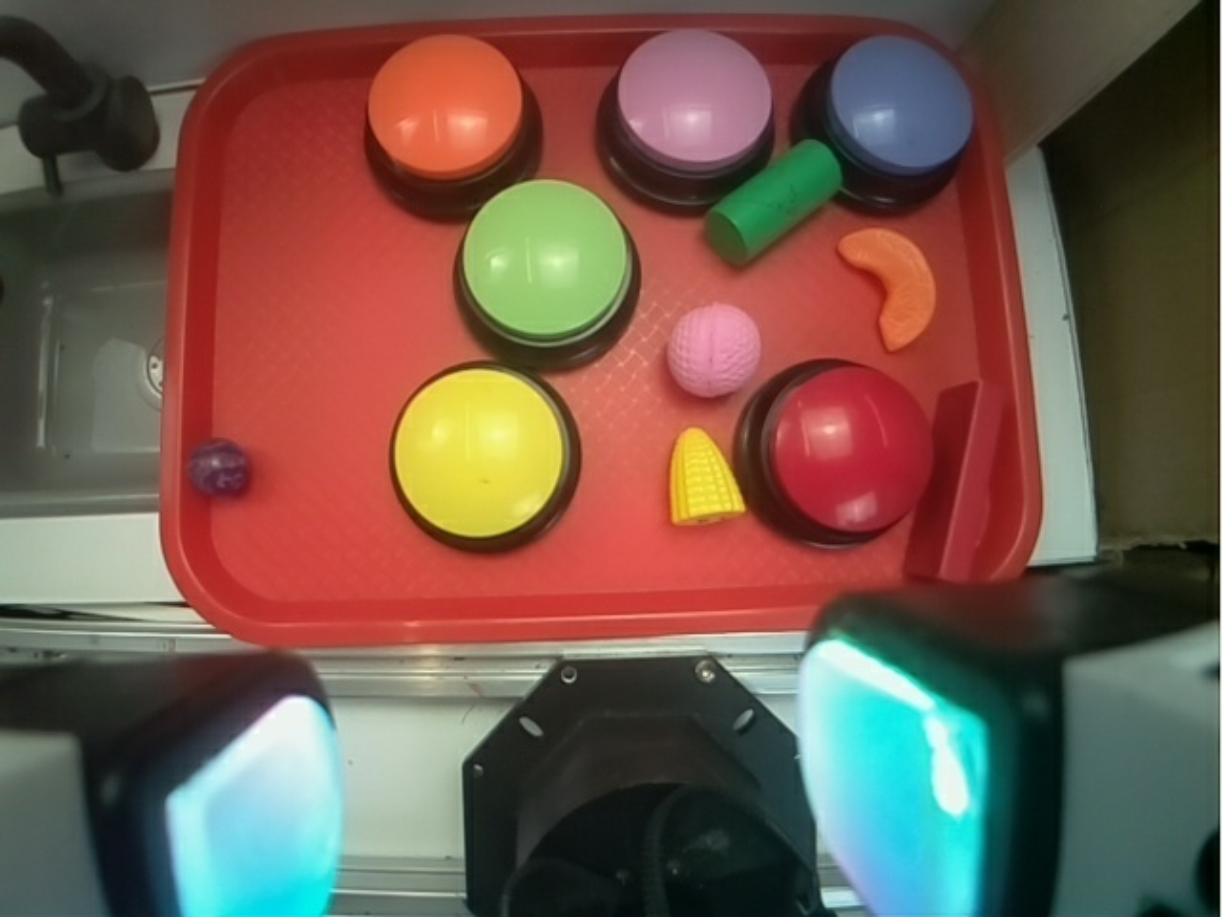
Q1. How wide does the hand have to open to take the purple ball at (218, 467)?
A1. 0.027 m or so.

